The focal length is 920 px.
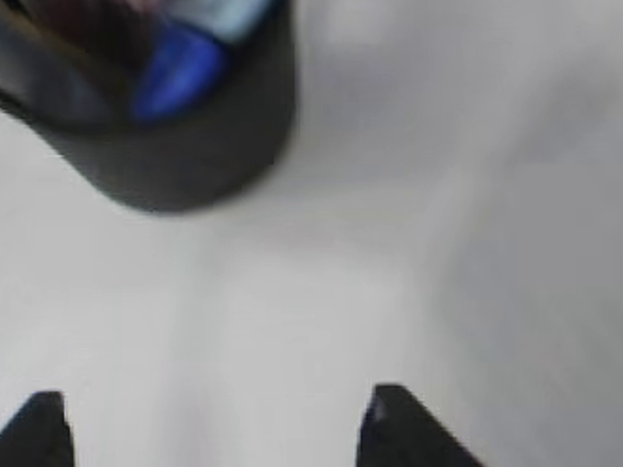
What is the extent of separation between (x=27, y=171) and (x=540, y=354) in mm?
173

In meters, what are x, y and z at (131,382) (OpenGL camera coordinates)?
(-0.057, -0.047, -0.287)

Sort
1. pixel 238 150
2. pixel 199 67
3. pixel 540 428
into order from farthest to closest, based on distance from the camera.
pixel 540 428 → pixel 238 150 → pixel 199 67

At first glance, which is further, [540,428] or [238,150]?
[540,428]

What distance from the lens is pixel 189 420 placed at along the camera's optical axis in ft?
0.936

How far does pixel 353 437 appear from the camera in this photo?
28.4 centimetres

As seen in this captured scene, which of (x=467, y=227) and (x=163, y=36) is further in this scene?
(x=467, y=227)

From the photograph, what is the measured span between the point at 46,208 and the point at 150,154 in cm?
9.9

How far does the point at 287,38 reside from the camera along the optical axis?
0.224 metres

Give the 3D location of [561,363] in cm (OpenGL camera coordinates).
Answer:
(7.4, -3.9, -28.7)

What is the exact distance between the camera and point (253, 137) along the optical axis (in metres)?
0.247

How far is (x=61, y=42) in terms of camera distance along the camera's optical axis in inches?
8.75

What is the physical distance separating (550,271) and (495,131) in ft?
0.153

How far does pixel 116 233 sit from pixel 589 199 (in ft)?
0.487

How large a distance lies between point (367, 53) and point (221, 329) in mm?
102

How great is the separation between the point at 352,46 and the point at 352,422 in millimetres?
121

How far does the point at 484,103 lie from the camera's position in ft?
0.990

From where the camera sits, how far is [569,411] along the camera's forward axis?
0.284m

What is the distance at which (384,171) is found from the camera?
299 millimetres

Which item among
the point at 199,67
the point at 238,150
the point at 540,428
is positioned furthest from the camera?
the point at 540,428

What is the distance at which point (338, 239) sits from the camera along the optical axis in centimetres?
29.5

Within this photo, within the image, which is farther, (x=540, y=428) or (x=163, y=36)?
(x=540, y=428)

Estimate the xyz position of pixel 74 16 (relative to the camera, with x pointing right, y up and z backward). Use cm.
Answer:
(-5.9, 5.5, -22.8)
